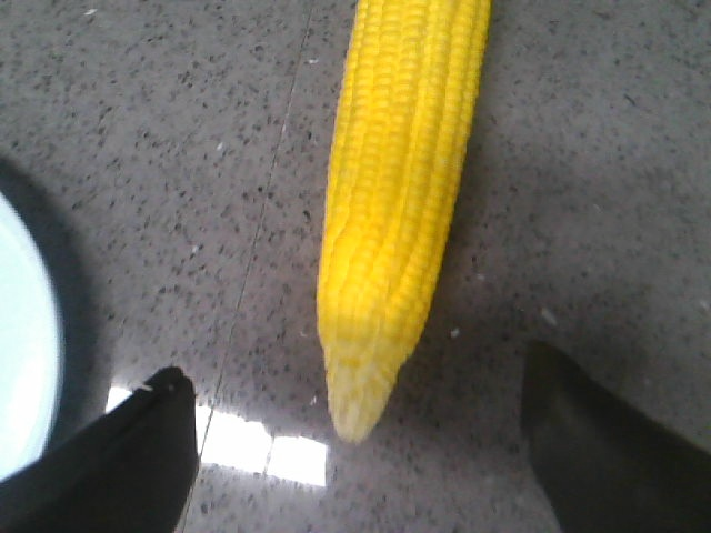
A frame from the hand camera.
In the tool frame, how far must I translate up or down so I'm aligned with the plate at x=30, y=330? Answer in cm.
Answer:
down by 3.0cm
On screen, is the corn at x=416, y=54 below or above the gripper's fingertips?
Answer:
above
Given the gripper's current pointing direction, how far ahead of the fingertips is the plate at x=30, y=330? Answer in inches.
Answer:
~3.5in
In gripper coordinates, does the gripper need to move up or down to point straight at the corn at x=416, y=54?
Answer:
up
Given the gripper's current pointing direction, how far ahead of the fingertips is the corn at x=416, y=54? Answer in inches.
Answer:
~4.1in
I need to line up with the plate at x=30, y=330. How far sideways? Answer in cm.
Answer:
left by 12.6cm
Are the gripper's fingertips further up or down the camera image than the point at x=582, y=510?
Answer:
up
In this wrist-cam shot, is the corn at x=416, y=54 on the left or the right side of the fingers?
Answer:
right
